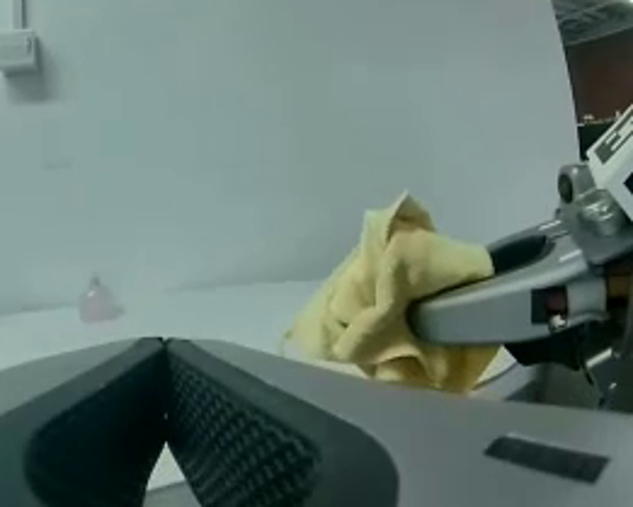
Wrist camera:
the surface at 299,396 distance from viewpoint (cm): 9
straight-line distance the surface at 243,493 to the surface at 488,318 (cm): 15
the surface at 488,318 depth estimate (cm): 20
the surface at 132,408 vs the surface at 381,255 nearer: surface at 132,408
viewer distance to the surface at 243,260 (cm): 88
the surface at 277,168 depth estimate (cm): 87
